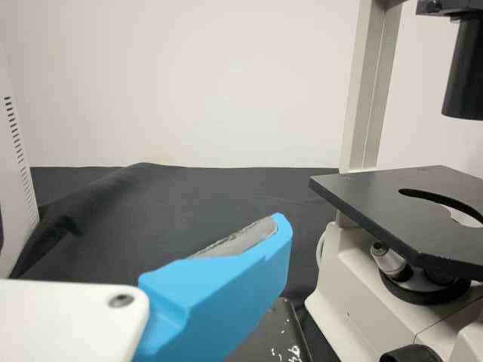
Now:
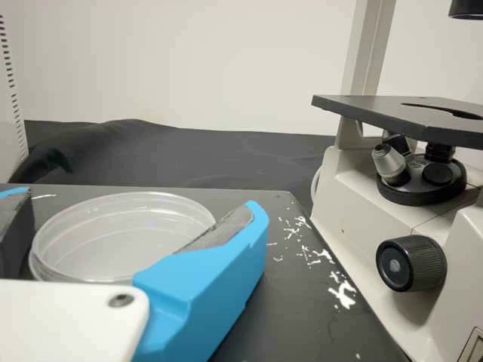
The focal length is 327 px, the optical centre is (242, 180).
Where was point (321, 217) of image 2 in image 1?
[327, 293]
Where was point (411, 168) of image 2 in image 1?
[412, 267]
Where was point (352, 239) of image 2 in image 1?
[357, 327]
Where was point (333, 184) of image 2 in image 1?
[336, 263]
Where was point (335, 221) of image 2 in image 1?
[340, 303]
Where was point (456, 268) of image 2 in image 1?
out of view
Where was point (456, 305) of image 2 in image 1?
out of view
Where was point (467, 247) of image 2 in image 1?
out of view
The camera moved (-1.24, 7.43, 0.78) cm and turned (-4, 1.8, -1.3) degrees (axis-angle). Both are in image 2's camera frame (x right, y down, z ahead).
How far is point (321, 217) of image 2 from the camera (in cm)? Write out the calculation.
Match in image 1: (327, 293)
Lens distortion: small
Corrected for the turn = (327, 293) rotated by (4, -1.8, 1.3) degrees = (312, 269)
Shift in y = 269 - 217 = 52 px
Pixels from centre = 269 - 180 = 89 px
Depth = (focal length * move down - pixels from centre * move ahead) / shift = (327 * 7.43 - 89 * 0.78) / 52 = (2429.61 - 69.42) / 52 = 2360.19 / 52 = 45.4 cm
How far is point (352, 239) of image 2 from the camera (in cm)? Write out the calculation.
Match in image 1: (357, 327)
Lens distortion: small
Corrected for the turn = (357, 327) rotated by (4, -1.8, 1.3) degrees = (340, 301)
Shift in y = 301 - 239 = 62 px
Pixels from centre = 301 - 180 = 121 px
Depth = (focal length * move down - pixels from centre * move ahead) / shift = (327 * 7.43 - 121 * 0.78) / 62 = (2429.61 - 94.38) / 62 = 2335.23 / 62 = 37.7 cm
